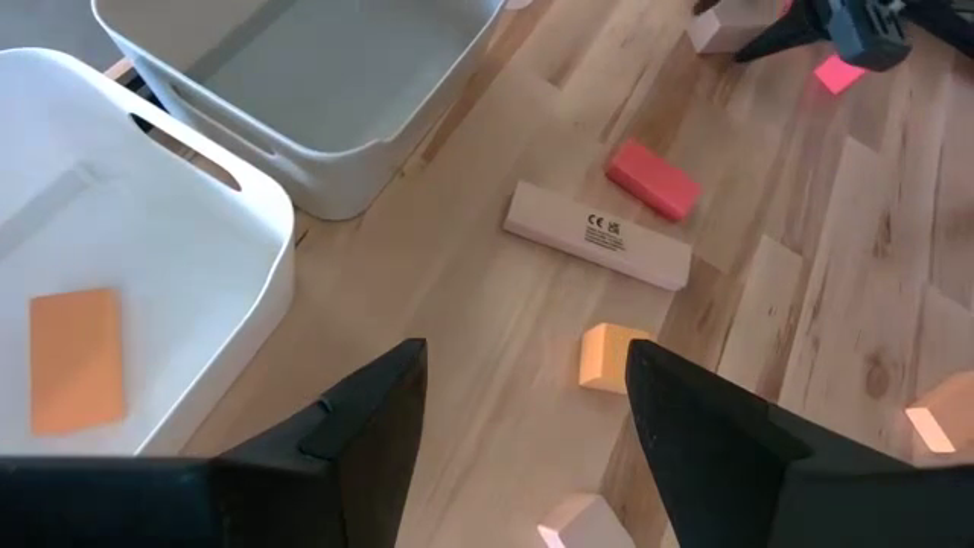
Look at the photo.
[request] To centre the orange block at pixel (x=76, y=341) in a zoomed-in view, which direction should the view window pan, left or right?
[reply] left
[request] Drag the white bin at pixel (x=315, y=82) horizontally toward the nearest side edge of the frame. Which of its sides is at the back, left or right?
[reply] right
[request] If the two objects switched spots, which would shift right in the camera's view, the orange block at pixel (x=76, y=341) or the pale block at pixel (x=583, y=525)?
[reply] the orange block
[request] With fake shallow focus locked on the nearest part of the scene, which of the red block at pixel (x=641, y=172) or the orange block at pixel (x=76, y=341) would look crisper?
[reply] the orange block
